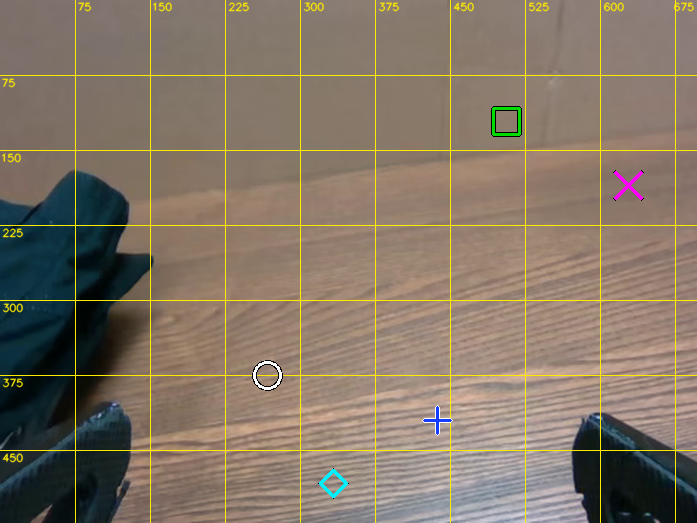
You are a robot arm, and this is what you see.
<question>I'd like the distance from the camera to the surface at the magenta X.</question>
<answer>It's about 20.9 inches away.</answer>
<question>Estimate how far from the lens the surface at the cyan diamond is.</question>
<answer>10.2 inches or so.</answer>
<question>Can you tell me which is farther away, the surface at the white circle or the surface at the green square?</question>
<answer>the surface at the green square</answer>
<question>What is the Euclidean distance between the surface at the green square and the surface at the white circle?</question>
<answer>That's roughly 18.6 inches.</answer>
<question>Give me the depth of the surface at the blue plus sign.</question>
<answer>Somewhere near 11.4 inches.</answer>
